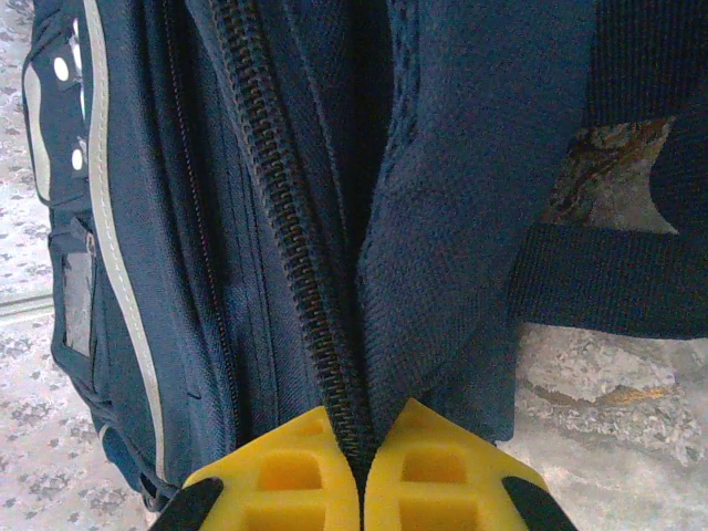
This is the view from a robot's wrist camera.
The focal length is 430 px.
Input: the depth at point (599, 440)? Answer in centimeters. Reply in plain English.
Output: Along the camera's viewing axis, point (599, 440) is 11.8 centimeters out.
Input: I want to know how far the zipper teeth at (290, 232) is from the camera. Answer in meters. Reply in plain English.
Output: The z-distance from the camera to the zipper teeth at (290, 232) is 0.075 meters.
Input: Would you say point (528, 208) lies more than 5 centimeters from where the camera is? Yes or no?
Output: yes
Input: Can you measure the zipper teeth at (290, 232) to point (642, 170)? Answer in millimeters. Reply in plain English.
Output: Straight-line distance, the zipper teeth at (290, 232) to point (642, 170): 83 millimeters.
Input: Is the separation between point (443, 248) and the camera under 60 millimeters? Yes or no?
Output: no
